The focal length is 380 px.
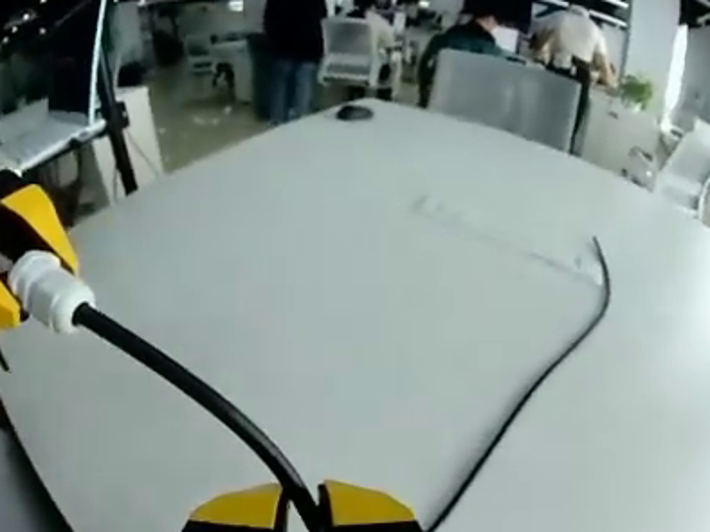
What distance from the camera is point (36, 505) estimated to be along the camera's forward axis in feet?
0.620

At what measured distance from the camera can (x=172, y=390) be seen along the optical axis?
0.296 m

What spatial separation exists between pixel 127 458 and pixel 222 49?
15.001 ft

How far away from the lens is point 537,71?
0.913 m

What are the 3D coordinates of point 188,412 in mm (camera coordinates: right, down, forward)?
(-137, 122, 280)

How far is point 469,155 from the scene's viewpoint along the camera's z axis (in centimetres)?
79.2

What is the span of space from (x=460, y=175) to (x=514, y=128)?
465 mm

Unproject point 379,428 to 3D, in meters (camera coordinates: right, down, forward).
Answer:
(0.023, 0.128, 0.285)

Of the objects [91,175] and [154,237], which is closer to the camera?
[154,237]

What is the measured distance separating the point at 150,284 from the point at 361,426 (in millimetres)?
300

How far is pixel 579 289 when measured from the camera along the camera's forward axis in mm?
448

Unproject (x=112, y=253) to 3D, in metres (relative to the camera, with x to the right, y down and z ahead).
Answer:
(-0.336, -0.024, 0.456)

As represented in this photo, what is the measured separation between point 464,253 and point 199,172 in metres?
0.501

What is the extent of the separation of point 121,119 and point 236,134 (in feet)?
8.824

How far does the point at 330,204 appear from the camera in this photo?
1.882 ft

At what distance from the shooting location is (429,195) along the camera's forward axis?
24.31 inches

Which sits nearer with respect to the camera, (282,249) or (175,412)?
(175,412)

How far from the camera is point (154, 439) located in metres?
0.255

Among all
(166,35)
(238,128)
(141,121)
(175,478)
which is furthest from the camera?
(166,35)

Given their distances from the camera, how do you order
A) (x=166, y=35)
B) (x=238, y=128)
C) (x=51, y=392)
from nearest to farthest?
(x=51, y=392) < (x=238, y=128) < (x=166, y=35)

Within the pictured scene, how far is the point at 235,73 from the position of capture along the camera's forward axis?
12.448ft

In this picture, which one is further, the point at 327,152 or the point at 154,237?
the point at 327,152

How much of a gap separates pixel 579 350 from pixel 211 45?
15.489 ft
